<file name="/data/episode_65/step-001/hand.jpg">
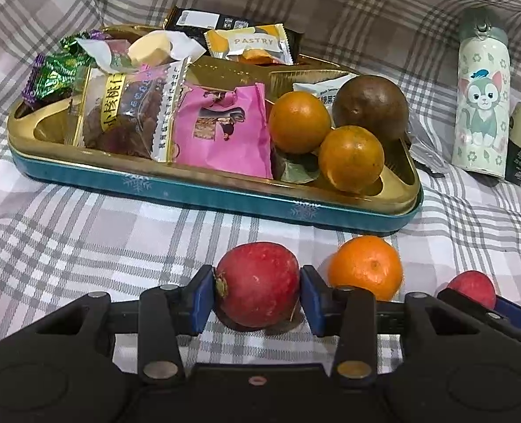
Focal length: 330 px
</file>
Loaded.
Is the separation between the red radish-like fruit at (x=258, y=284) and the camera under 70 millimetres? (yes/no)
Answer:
no
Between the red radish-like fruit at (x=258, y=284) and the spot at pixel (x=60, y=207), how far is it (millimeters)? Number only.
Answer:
132
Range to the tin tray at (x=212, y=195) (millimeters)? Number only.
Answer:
186
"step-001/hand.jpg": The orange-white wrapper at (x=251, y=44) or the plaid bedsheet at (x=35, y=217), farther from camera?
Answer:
orange-white wrapper
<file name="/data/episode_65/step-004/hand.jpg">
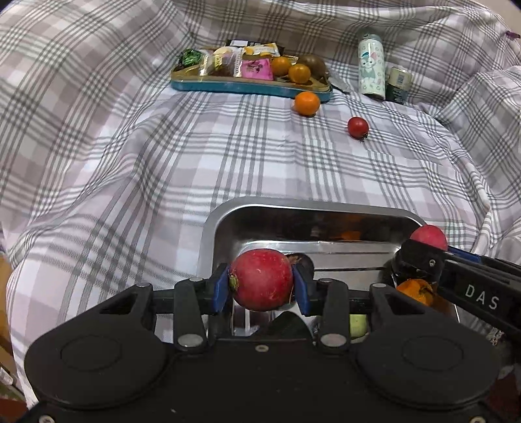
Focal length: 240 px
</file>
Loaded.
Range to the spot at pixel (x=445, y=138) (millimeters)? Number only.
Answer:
403
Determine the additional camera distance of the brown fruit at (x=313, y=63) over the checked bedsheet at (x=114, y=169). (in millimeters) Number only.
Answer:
210
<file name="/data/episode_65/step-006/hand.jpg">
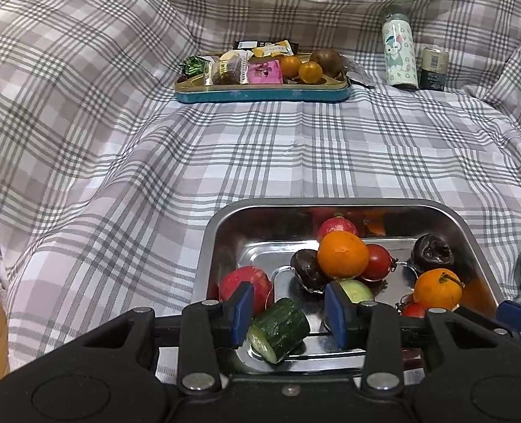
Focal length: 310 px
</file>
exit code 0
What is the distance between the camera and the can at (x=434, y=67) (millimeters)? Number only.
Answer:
506
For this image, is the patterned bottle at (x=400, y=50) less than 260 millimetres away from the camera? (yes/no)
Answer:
no
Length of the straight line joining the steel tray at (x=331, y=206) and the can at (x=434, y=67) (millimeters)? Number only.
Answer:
450
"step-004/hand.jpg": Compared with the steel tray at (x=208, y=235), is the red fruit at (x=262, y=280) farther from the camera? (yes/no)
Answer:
no
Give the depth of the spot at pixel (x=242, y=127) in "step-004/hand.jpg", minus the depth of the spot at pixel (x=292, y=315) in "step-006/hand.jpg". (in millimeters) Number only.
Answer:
110
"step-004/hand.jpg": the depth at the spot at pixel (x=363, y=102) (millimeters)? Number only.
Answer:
443
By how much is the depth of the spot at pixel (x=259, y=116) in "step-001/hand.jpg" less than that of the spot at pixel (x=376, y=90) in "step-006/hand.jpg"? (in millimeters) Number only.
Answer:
319
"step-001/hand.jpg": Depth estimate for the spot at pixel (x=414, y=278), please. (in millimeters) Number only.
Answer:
195
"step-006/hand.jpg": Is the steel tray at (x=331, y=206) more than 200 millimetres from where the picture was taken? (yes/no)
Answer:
yes
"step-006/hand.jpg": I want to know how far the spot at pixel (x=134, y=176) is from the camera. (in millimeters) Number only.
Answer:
283
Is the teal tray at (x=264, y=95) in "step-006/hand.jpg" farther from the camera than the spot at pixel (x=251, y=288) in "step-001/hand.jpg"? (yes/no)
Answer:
yes
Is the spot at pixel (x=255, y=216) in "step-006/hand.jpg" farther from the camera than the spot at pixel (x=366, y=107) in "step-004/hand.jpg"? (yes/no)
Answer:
no
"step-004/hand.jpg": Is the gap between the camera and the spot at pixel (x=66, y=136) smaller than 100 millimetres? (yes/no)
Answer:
no
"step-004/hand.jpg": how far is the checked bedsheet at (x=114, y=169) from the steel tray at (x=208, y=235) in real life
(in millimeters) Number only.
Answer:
104
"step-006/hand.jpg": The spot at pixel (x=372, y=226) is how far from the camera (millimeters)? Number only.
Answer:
294
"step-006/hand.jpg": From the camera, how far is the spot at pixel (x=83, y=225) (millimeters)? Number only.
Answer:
217
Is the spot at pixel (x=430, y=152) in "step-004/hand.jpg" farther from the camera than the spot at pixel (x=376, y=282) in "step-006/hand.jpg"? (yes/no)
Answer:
yes
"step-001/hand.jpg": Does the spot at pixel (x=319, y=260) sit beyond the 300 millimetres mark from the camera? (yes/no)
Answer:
no
